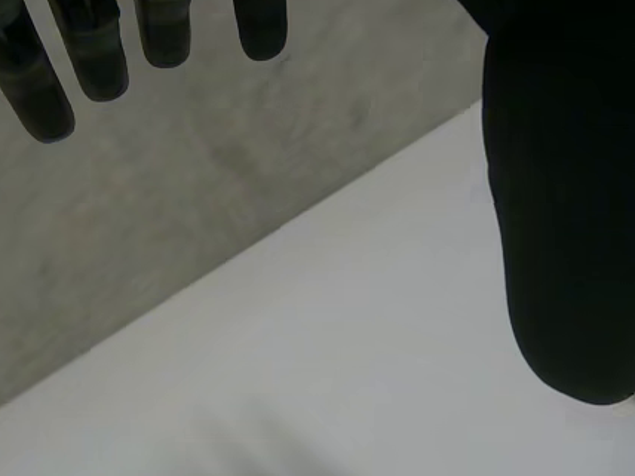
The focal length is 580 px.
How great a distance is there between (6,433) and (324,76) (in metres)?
0.527

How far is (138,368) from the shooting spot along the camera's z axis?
52.3cm

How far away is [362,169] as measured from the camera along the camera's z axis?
764 millimetres

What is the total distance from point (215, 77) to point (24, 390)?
15.70 inches

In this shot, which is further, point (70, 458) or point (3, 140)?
point (3, 140)

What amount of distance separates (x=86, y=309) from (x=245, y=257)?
18.4 cm

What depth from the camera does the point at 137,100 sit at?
619 mm

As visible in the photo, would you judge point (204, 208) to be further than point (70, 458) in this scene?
Yes

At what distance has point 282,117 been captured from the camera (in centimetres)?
70.4

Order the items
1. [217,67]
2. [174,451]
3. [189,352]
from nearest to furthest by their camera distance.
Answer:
[174,451] → [189,352] → [217,67]

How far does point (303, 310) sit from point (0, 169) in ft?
1.094

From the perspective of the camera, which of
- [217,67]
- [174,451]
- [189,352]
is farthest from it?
[217,67]

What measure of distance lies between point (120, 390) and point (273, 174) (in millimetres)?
319

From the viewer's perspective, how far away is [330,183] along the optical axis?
2.439 ft

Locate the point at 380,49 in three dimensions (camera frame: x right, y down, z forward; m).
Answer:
(0.079, -0.238, 0.762)

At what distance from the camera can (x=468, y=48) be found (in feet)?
2.738

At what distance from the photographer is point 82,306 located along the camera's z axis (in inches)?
23.94

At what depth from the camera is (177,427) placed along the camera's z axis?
0.415 metres

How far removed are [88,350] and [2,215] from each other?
0.167 meters

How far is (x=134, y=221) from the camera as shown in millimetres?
627

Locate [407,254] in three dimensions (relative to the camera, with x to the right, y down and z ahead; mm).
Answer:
(76, 15, 507)

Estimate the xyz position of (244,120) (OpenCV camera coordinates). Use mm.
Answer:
(-86, -135, 680)

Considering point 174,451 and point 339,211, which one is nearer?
point 174,451
